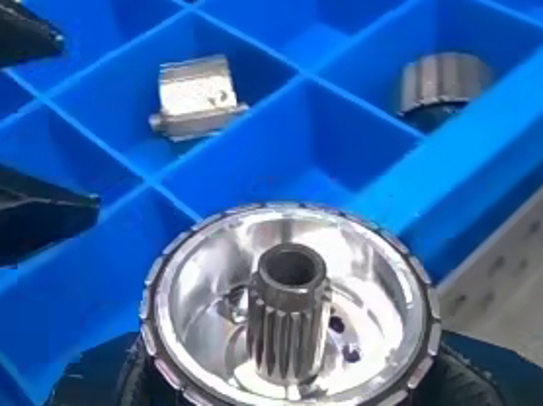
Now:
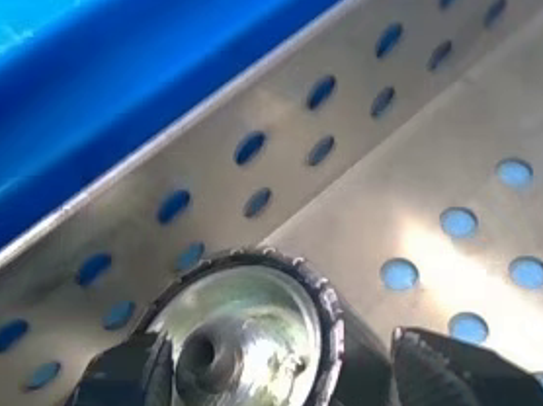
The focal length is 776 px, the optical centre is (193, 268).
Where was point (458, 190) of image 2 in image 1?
out of view
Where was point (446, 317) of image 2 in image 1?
out of view
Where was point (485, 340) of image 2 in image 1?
out of view
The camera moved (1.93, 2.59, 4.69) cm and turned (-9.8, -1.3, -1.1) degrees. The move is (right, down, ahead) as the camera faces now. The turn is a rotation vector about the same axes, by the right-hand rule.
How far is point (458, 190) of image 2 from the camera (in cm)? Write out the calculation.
Same point in image 1: out of view, so can't triangulate
Depth by eye ≈ 14.4 cm
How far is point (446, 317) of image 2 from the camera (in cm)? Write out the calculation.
Same point in image 1: out of view, so can't triangulate
Depth by eye ≈ 13.3 cm
